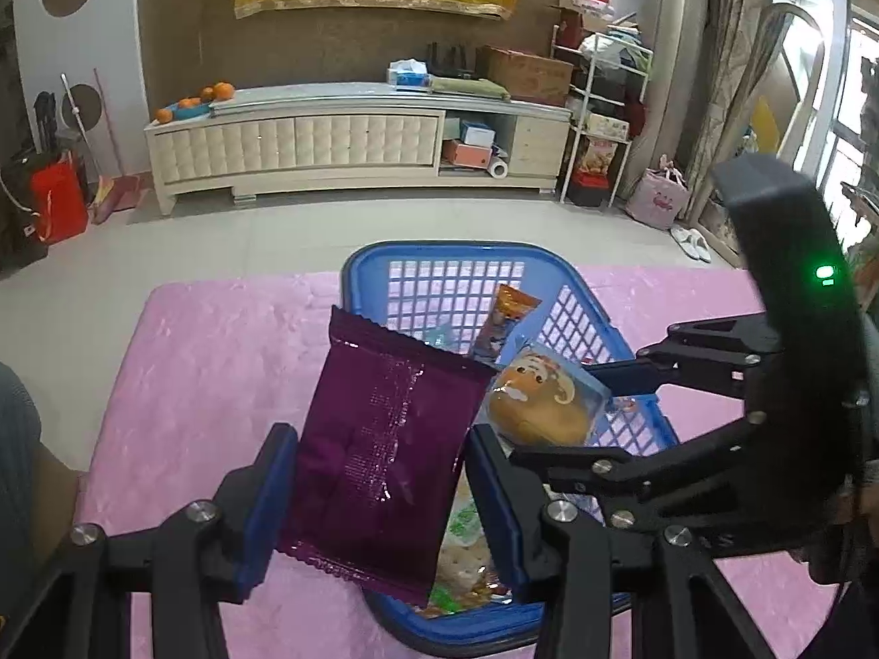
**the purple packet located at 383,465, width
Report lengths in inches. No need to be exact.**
2 in

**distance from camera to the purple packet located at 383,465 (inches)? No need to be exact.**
4 in

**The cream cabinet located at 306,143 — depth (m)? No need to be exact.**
1.39 m

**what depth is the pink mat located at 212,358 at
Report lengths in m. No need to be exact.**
0.37 m

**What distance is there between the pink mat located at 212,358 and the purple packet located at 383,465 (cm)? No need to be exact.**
31 cm

